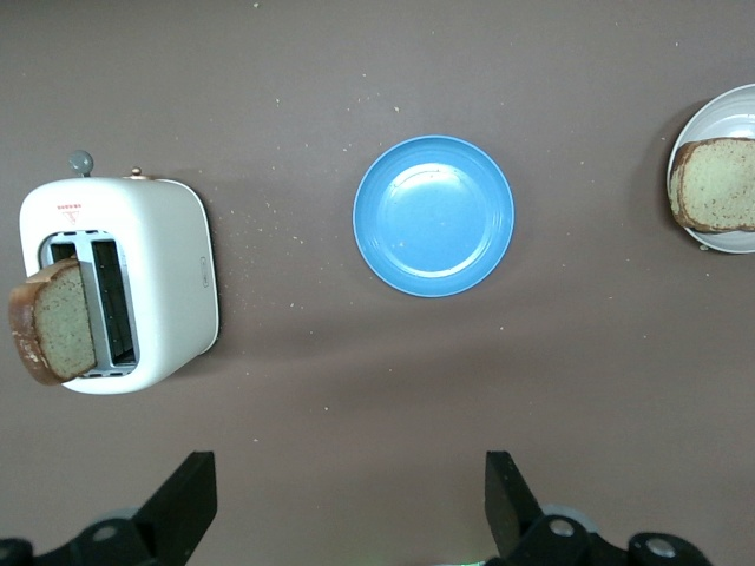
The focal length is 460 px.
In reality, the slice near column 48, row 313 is 7.5 cm wide.
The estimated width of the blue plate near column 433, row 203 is 19.8 cm.
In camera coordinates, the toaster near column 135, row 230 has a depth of 44.3 cm.
